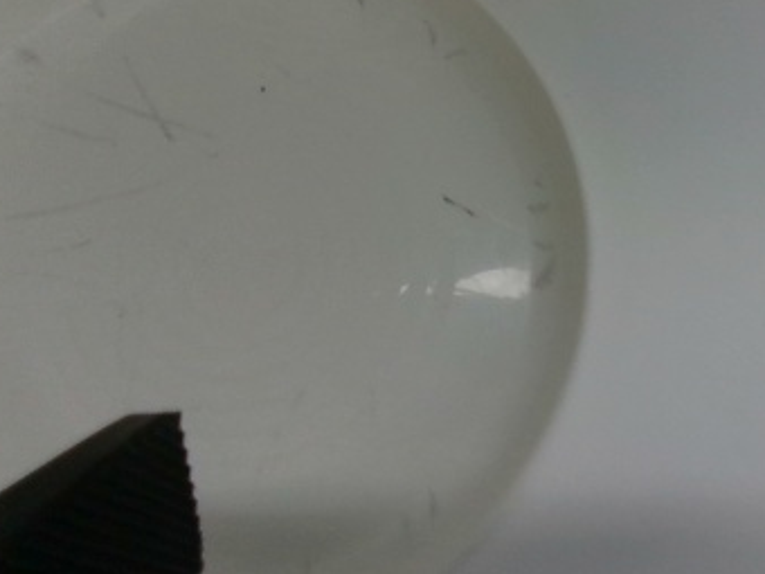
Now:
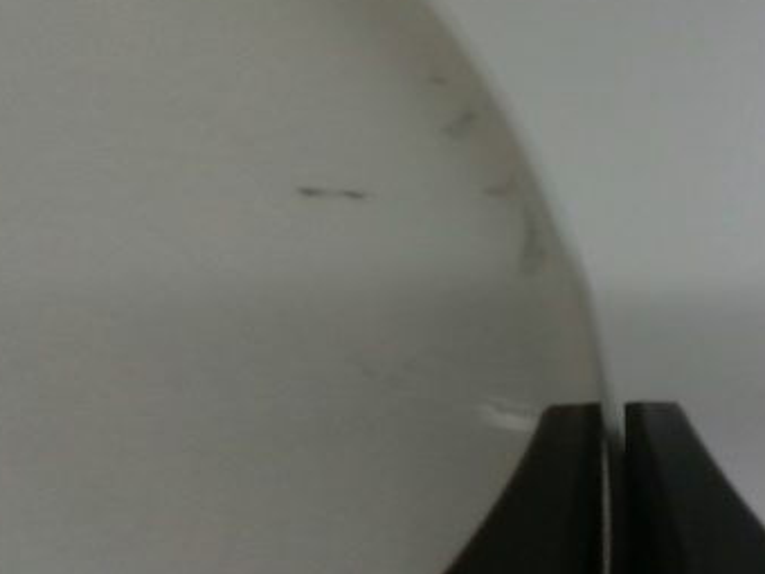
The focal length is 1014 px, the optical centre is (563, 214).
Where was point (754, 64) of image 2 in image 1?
[608, 152]
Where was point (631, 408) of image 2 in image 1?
on the gripper
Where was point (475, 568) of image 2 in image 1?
on the gripper
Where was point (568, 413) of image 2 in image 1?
on the gripper
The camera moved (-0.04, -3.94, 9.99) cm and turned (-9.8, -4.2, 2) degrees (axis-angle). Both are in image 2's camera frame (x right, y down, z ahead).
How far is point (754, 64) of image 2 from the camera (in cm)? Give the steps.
Match in image 1: (608, 152)
Lens distortion: small
Without the rotation = (608, 152) rotated by (9.8, 4.2, -2) degrees = (680, -30)
Disparity in y = -30 - 64 = -94 px
Pixels from centre = -30 - 214 = -244 px
Depth = (focal length · move down - pixels from centre · move ahead) / disparity = (1014 · (-3.94) - (-244) · 9.99) / (-94) = (-3995.16 - (-2437.56)) / (-94) = -1557.6 / (-94) = 16.6 cm
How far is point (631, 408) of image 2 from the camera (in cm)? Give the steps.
Match in image 1: it moves with the camera, so can't triangulate
Estimated depth ≈ 11.4 cm
